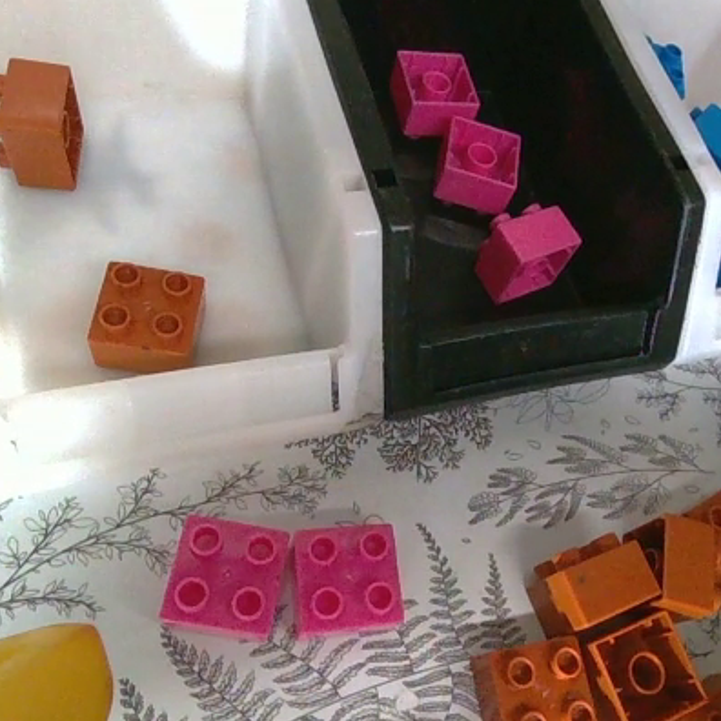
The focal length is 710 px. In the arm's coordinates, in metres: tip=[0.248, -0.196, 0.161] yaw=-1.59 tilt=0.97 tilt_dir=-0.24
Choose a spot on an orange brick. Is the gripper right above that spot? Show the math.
Orange brick: at (536, 701)
Spot straight below the gripper: (315, 719)
Error right in the picture ~ 0.065 m
Error up in the picture ~ 0.005 m
Picture right, in the arm's axes = (cos(yaw), sin(yaw)) = (cos(-1.59), sin(-1.59)) = (-0.019, -1.000)
Picture up, in the arm's axes = (-sin(yaw), cos(yaw)) = (1.000, -0.019)
Move = error right * picture right + error up * picture up = 0.065 * (-0.019, -1.000) + 0.005 * (1.000, -0.019) = (0.004, -0.065) m
New position = tip + move = (0.248, -0.196) + (0.004, -0.065) = (0.252, -0.261) m
Length of the move = sqrt(0.004**2 + (-0.065)**2) = 0.065 m
Lined up (within 0.02 m)? 0.065 >= 0.02, so no
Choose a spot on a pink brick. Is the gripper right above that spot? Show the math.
Pink brick: at (224, 585)
Spot straight below the gripper: (315, 719)
Error right in the picture ~ -0.032 m
Error up in the picture ~ 0.034 m
Picture right, in the arm's axes = (cos(yaw), sin(yaw)) = (cos(-1.59), sin(-1.59)) = (-0.019, -1.000)
Picture up, in the arm's axes = (-sin(yaw), cos(yaw)) = (1.000, -0.019)
Move = error right * picture right + error up * picture up = -0.032 * (-0.019, -1.000) + 0.034 * (1.000, -0.019) = (0.035, 0.031) m
New position = tip + move = (0.248, -0.196) + (0.035, 0.031) = (0.283, -0.165) m
Length of the move = sqrt(0.035**2 + 0.031**2) = 0.047 m
Lined up (within 0.02 m)? 0.047 >= 0.02, so no
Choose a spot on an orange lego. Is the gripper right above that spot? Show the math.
Orange lego: at (146, 319)
Spot straight below the gripper: (315, 719)
Error right in the picture ~ -0.067 m
Error up in the picture ~ 0.118 m
Picture right, in the arm's axes = (cos(yaw), sin(yaw)) = (cos(-1.59), sin(-1.59)) = (-0.019, -1.000)
Picture up, in the arm's axes = (-sin(yaw), cos(yaw)) = (1.000, -0.019)
Move = error right * picture right + error up * picture up = -0.067 * (-0.019, -1.000) + 0.118 * (1.000, -0.019) = (0.119, 0.065) m
New position = tip + move = (0.248, -0.196) + (0.119, 0.065) = (0.367, -0.131) m
Length of the move = sqrt(0.119**2 + 0.065**2) = 0.136 m
Lined up (within 0.02 m)? 0.136 >= 0.02, so no
